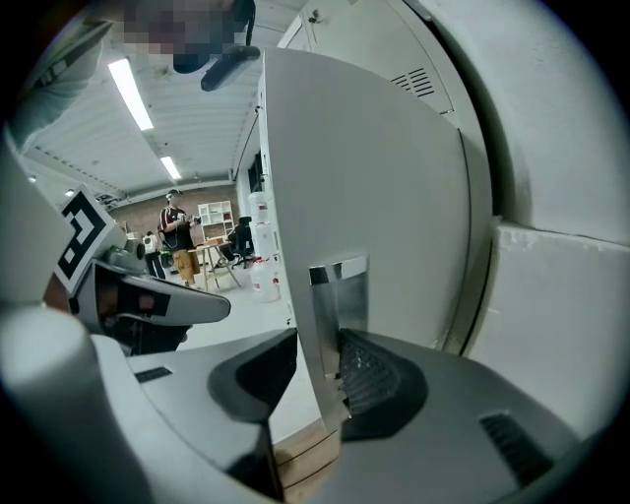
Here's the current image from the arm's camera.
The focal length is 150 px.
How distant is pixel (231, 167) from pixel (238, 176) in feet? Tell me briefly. Approximately 1.5 feet.
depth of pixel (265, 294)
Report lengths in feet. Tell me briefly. The depth is 5.1 feet.
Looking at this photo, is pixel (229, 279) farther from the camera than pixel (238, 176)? No
